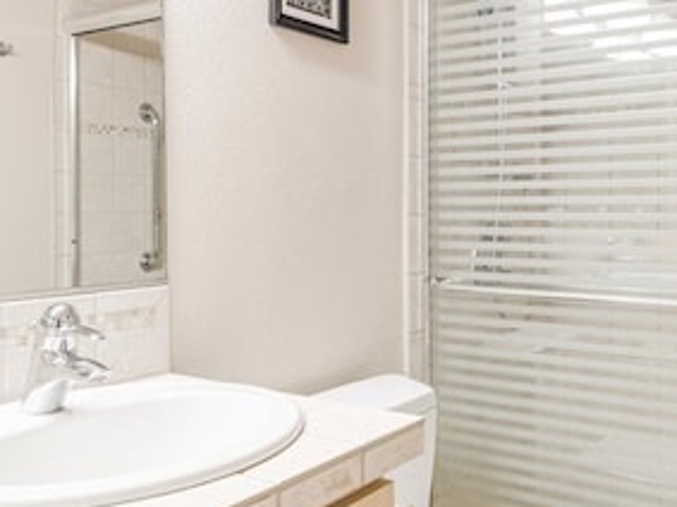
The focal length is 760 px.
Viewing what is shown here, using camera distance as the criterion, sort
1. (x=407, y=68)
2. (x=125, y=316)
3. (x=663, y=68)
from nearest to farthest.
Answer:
(x=125, y=316)
(x=663, y=68)
(x=407, y=68)

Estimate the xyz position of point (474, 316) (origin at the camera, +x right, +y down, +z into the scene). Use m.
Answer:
(0.37, 0.17, 2.02)

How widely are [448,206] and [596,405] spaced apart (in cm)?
63

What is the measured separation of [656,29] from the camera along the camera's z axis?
1625mm

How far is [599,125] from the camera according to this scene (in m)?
1.74

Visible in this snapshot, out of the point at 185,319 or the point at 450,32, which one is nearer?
the point at 185,319

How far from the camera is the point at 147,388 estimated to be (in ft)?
3.98

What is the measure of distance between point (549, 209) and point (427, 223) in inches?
13.9

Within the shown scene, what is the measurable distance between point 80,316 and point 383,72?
40.9 inches

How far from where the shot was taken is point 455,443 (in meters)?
2.06

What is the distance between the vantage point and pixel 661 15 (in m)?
1.62

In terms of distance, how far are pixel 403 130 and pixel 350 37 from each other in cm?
31

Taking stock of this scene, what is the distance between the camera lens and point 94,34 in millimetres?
1263

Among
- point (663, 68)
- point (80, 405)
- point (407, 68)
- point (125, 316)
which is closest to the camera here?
point (80, 405)

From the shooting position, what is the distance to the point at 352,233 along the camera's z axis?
1840mm

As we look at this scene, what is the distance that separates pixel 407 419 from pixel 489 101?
1146mm

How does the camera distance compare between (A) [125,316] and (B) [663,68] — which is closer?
(A) [125,316]

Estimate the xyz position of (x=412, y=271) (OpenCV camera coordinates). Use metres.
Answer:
(0.20, 0.04, 2.03)

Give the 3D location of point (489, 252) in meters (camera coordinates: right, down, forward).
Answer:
(0.40, -0.01, 1.97)

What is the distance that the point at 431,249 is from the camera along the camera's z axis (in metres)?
2.07

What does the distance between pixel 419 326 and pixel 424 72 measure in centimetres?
69

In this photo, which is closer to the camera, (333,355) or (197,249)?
(197,249)

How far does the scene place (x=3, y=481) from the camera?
0.98 meters
